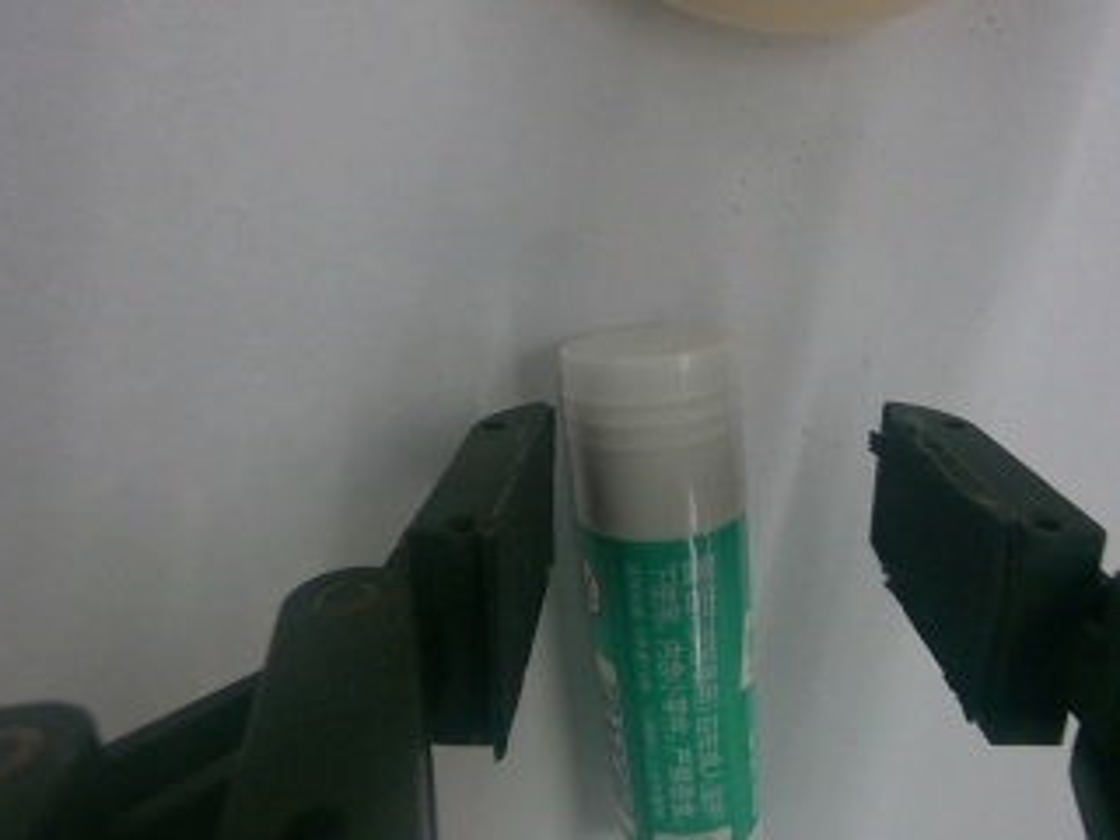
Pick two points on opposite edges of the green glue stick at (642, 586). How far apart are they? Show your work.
Physical size ≈ 2.4 cm
Opposite edges: (586, 591), (747, 577)
Size in the image = √((747 - 586)² + (591 - 577)²) = 162 px
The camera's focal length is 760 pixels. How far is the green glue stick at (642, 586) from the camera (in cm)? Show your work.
Depth = focal length × physical size / size in the image = 760 × 2.4 / 162 = 11.3 cm
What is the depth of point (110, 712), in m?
0.105
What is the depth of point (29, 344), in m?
0.093
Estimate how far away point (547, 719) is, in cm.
13.2
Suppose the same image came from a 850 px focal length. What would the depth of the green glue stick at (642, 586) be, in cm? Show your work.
Depth = focal length × physical size / size in the image = 850 × 2.4 / 162 = 12.6 cm
